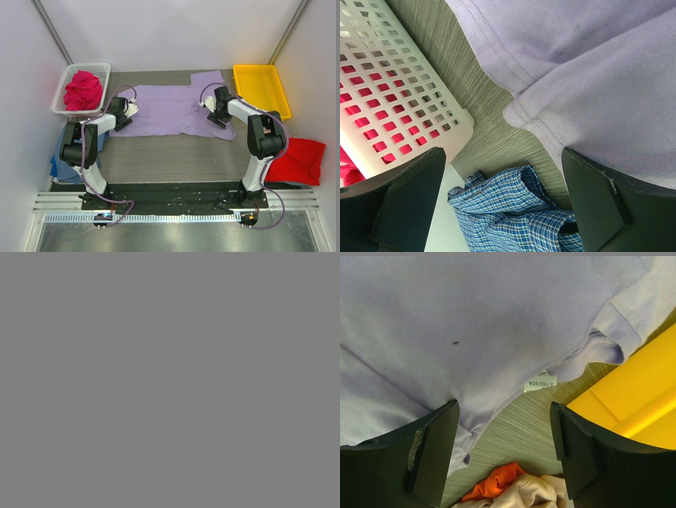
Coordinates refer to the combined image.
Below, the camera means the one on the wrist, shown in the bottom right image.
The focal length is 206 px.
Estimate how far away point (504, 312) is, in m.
0.12
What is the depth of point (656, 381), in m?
0.17
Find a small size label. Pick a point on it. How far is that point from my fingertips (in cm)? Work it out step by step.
Where the fingertips would meet: pixel (504, 406), depth ~ 14.9 cm
Small size label: pixel (538, 383), depth ~ 15.6 cm
Ahead = object depth - fingertip depth = 15.6 - 14.9 = 0.7 cm
Right of the fingertips ~ 2.5 cm
Down from the fingertips ~ -1.7 cm
Total distance = sqrt(ahead**2 + right**2 + down**2) = sqrt(0.7**2 + 2.5**2 + (-1.7)**2) = 3.1 cm
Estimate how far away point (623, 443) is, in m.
0.07
